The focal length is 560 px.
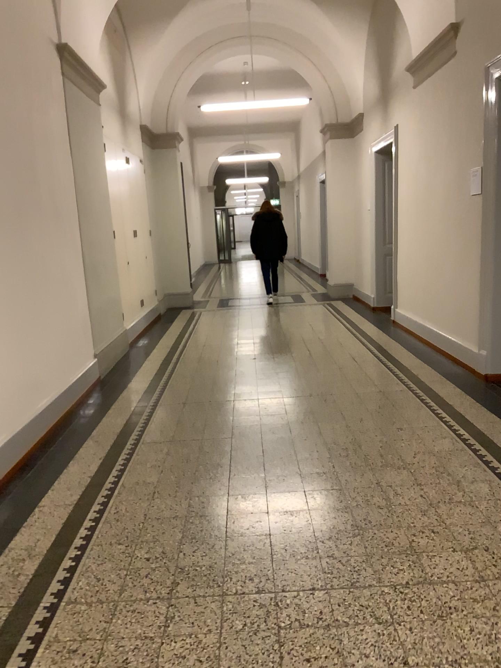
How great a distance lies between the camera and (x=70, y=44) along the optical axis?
16.4 feet

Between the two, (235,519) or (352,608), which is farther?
(235,519)

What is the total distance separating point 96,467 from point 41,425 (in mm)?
622

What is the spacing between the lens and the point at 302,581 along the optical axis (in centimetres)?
218

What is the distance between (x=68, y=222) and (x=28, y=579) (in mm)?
3273

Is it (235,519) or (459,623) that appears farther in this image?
(235,519)

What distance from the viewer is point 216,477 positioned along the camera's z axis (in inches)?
123

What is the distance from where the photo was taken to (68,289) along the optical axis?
4684 mm

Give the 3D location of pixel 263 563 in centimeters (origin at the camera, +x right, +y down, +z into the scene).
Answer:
(6, 99, 231)

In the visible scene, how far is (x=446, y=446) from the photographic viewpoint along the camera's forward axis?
130 inches

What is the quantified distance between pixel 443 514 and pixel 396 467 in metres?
0.51

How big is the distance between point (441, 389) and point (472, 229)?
1.42m

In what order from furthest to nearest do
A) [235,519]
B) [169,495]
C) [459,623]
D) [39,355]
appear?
[39,355], [169,495], [235,519], [459,623]

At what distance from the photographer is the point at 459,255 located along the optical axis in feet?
16.3

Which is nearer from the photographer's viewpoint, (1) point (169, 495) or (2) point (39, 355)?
(1) point (169, 495)

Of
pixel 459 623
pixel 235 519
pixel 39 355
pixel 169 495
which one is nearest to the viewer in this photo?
pixel 459 623

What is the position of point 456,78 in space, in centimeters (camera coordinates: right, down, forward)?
(182, -218, 487)

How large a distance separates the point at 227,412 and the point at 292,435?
70cm

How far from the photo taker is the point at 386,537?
243 cm

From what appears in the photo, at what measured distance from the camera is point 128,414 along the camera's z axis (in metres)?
4.15

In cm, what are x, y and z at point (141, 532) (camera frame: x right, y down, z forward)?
(-51, 96, 260)

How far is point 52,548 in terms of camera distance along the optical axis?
245 centimetres

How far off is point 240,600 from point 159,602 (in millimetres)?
304
